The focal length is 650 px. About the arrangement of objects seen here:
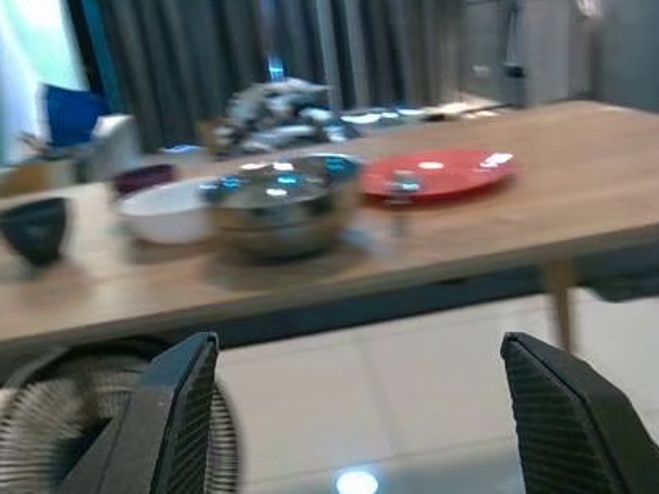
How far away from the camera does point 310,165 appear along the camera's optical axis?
724mm

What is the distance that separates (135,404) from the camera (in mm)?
83

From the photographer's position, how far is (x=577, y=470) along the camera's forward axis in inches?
3.24

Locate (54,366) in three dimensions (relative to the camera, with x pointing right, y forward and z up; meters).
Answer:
(-0.324, 0.731, -0.140)

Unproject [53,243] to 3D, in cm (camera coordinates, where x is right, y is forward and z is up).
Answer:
(-32.3, 72.9, 0.4)

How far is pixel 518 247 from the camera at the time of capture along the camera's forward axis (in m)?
0.60

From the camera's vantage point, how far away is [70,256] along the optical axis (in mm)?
763

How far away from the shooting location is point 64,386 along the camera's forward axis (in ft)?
2.41

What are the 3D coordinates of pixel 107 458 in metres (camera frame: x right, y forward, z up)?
(-0.027, 0.074, -0.025)

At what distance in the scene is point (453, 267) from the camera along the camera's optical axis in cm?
59.2

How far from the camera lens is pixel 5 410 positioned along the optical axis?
70.0cm

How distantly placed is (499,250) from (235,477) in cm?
44.5

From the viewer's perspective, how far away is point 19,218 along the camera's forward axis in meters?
0.70

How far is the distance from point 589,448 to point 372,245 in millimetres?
574
